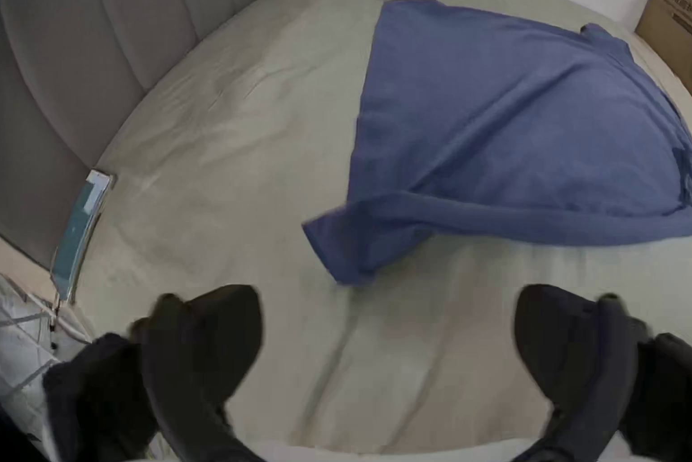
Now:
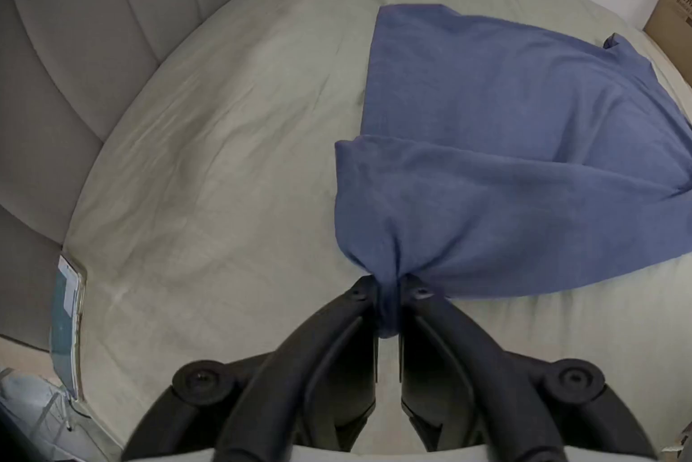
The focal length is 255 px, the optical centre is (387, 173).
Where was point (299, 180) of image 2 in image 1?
[319, 95]
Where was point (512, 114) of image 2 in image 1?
[483, 64]
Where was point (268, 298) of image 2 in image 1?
[287, 162]
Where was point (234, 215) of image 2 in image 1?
[267, 117]
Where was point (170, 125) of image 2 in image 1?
[214, 74]
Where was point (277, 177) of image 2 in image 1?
[303, 95]
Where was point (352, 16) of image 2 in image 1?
[362, 7]
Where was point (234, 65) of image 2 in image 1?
[268, 37]
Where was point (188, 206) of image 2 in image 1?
[228, 116]
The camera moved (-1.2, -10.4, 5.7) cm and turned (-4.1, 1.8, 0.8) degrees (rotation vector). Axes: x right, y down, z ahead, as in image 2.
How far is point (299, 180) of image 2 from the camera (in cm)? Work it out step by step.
In image 1: (319, 95)
Lens distortion: small
With the camera's turn undone = (319, 95) rotated by (4.1, -1.8, -0.8) degrees = (307, 75)
Parallax in y = 75 − 180 = -105 px
Pixels from centre = 75 − 173 = -98 px
Depth = (focal length × move down − pixels from centre × move ahead) / parallax = (255 × (-10.4) − (-98) × 5.7) / (-105) = (-2652 − (-558.6)) / (-105) = -2093.4 / (-105) = 19.9 cm
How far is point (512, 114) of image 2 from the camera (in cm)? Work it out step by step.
In image 1: (483, 64)
Lens distortion: too large to triangulate
Depth ≈ 23.1 cm
